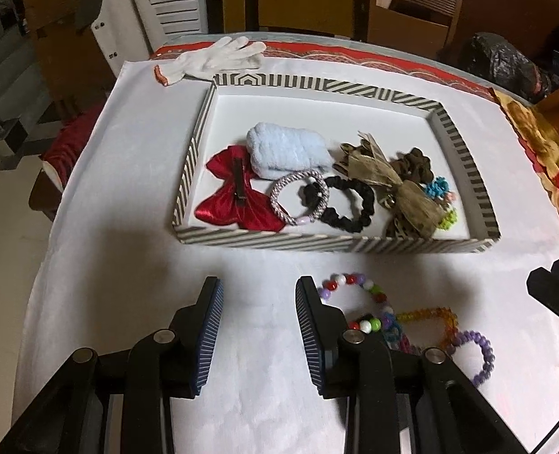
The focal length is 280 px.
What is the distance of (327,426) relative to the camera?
17.5 cm

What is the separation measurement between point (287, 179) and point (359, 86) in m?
0.18

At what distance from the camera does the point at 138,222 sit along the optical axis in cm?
24.5

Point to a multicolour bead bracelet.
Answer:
[354,285]

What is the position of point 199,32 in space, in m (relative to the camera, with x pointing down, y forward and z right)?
(-0.746, 0.835, -0.296)

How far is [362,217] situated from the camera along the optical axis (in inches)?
9.94

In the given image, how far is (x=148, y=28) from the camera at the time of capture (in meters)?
0.64

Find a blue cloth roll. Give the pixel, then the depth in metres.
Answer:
[287, 152], 0.253 metres

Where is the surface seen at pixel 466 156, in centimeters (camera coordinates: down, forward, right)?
(-8.7, 28.9, 24.3)

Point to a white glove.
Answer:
(215, 55)

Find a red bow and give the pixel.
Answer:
(235, 193)

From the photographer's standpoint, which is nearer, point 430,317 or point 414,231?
point 430,317

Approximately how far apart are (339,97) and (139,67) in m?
0.34

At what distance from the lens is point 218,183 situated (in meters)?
0.27

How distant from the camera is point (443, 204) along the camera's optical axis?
264 mm

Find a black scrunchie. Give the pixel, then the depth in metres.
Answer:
(350, 203), 0.272 metres

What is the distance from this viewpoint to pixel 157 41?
0.69 meters

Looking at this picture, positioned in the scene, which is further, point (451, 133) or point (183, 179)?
point (451, 133)

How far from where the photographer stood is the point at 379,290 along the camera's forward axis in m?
0.23

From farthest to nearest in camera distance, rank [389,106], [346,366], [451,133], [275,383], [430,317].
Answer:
[389,106]
[451,133]
[430,317]
[275,383]
[346,366]

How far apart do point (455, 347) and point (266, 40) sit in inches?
22.38

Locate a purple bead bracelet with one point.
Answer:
(479,356)

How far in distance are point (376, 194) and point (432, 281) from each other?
0.354 feet
